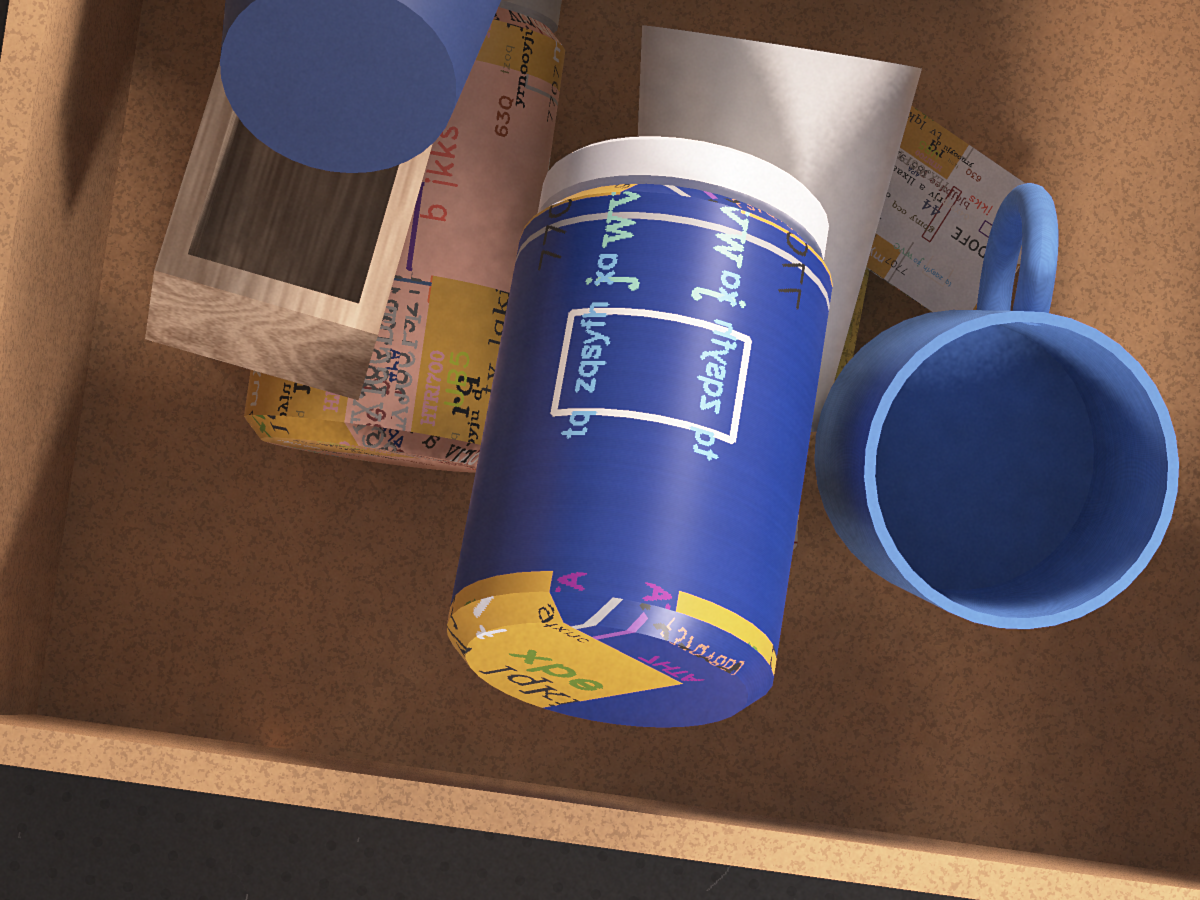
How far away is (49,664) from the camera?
1.14m

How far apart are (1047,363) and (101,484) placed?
304 mm

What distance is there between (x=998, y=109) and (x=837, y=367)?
0.13 meters

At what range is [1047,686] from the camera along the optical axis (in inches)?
44.83

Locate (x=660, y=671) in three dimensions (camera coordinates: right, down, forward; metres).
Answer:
(0.016, 0.058, 0.941)

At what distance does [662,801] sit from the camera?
44.62 inches

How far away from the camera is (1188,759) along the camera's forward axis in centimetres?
113.7

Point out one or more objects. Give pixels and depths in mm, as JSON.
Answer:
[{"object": "jar", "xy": [646, 436], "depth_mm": 931}]

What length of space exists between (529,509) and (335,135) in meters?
0.11

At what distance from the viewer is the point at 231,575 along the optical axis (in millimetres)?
1141

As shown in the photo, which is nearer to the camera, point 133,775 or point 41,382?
point 133,775

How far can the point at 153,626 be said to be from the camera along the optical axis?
1.14m

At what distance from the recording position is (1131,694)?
113.9cm

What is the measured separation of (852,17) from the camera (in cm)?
115.4

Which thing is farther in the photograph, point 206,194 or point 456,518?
point 456,518

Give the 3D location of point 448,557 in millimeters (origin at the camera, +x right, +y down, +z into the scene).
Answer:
(-48, 34, 1141)

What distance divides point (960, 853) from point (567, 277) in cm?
19.9

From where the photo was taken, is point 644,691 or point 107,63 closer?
point 644,691
